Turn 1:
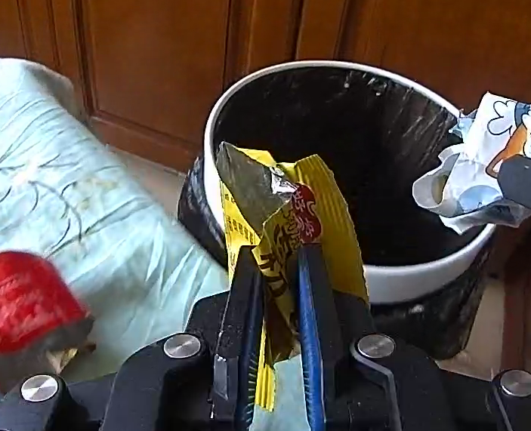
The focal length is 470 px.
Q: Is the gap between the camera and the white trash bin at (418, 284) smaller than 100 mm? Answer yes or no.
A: no
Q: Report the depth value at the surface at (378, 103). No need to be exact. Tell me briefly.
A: It's about 355 mm away.
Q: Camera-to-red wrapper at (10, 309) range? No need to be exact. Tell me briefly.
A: It's about 165 mm away.
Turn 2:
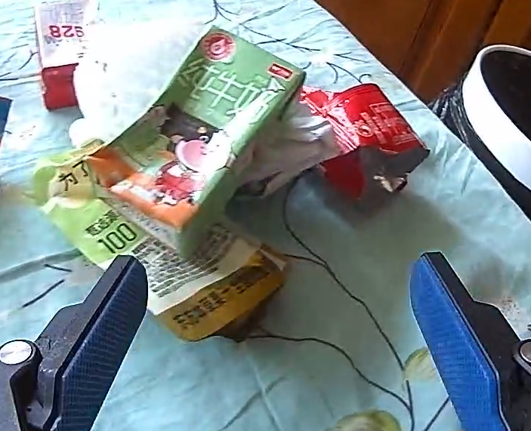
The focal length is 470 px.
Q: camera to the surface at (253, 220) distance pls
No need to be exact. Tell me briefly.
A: Around 226 mm.
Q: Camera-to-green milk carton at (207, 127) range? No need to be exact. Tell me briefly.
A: I'd say 165 mm.
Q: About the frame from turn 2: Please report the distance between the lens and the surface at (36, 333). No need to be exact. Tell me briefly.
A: I'd estimate 165 mm.
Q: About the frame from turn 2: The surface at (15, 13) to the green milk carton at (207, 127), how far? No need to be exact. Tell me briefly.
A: Close to 242 mm.
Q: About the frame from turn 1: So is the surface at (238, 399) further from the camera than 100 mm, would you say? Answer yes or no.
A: no
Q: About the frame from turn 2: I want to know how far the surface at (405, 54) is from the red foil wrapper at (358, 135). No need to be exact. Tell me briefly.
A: They're about 580 mm apart.
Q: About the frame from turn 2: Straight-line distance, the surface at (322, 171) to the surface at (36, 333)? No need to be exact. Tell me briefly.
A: I'd say 168 mm.
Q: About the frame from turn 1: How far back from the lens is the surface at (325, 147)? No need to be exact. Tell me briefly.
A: 384 mm from the camera.
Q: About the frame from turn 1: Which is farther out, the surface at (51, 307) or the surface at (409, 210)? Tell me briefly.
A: I'd go with the surface at (409, 210).
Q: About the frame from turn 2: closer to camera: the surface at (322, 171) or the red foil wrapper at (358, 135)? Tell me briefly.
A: The closer one is the red foil wrapper at (358, 135).
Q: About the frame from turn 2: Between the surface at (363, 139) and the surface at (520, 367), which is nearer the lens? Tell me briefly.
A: Closer: the surface at (520, 367)
